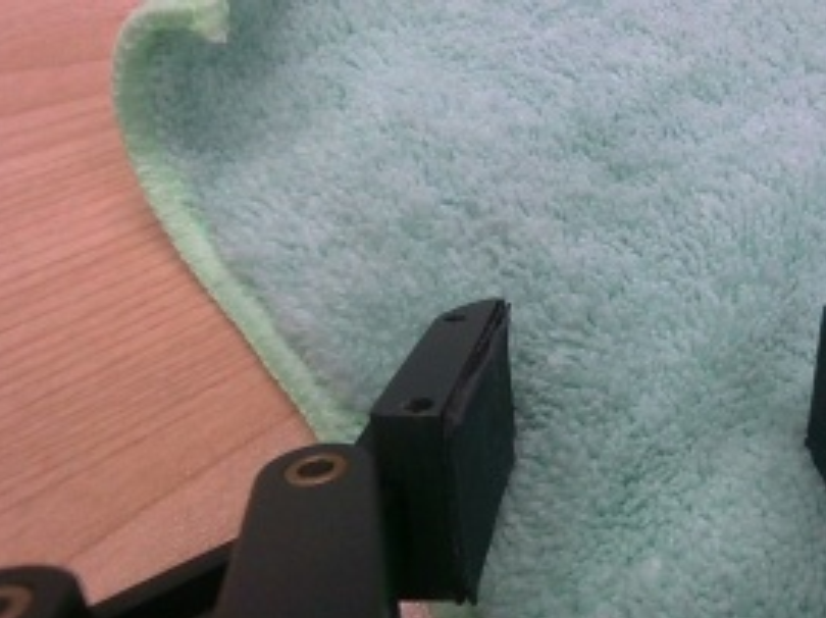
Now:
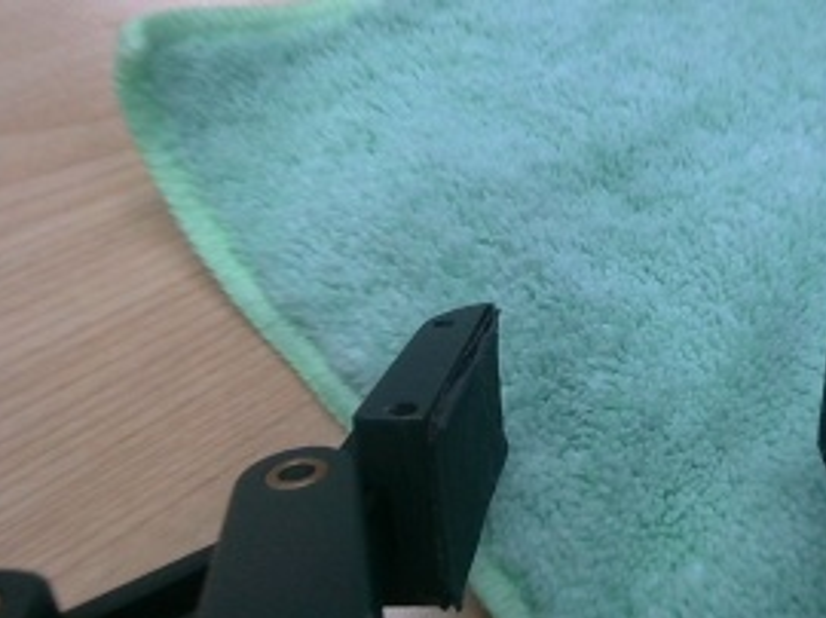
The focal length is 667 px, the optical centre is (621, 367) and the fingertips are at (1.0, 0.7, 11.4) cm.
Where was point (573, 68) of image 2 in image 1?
[563, 32]
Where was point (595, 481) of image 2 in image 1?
[546, 463]
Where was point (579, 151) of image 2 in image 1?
[561, 116]
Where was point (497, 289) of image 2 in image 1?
[459, 252]
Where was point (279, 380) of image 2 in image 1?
[234, 354]
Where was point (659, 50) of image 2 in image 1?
[656, 16]
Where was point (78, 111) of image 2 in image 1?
[47, 55]
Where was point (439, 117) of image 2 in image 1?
[415, 74]
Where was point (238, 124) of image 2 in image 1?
[214, 67]
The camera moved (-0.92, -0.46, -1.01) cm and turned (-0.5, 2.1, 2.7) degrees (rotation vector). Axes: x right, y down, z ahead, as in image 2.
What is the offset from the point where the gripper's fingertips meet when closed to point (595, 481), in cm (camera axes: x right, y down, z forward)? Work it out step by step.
In image 1: (546, 463)
Lens distortion: small
Without the rotation = (546, 463) rotated by (0.5, -2.1, -2.7) degrees = (526, 462)
Disparity in x = 526 − 595 = -69 px
Pixels from centre = 526 − 621 = -95 px
Depth = (focal length × move right − pixels from centre × move ahead) / disparity = (667 × (-0.92) − (-95) × (-1.01)) / (-69) = (-613.64 − 95.95) / (-69) = -709.59 / (-69) = 10.3 cm
Right of the camera = (x − centre x) × depth / focal length = (595 − 621) × 10.3 / 667 = -0.4 cm
Down from the camera = (y − centre y) × depth / focal length = (481 − 367) × 10.3 / 667 = 1.8 cm
Offset = (right, down, depth) − fingertips = (-0.4, 1.8, 10.3) − (1.0, 0.7, 11.4) = (-1.4, 1.1, -1.1) cm
If I closed now, would that point be between the fingertips? yes
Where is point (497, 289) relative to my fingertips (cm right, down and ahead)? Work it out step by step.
In image 1: (459, 252)
Lens distortion: small
Without the rotation = (459, 252) rotated by (0.5, -2.1, -2.7) degrees = (427, 253)
Disparity in x = 427 − 497 = -70 px
Pixels from centre = 427 − 621 = -194 px
Depth = (focal length × move right − pixels from centre × move ahead) / disparity = (667 × (-0.92) − (-194) × (-1.01)) / (-70) = (-613.64 − 195.94) / (-70) = -809.58 / (-70) = 11.6 cm
Right of the camera = (x − centre x) × depth / focal length = (497 − 621) × 11.6 / 667 = -2.2 cm
Down from the camera = (y − centre y) × depth / focal length = (289 − 367) × 11.6 / 667 = -1.4 cm
Offset = (right, down, depth) − fingertips = (-2.2, -1.4, 11.6) − (1.0, 0.7, 11.4) = (-3.2, -2.1, 0.2) cm
If I closed now, would that point be between the fingertips? no
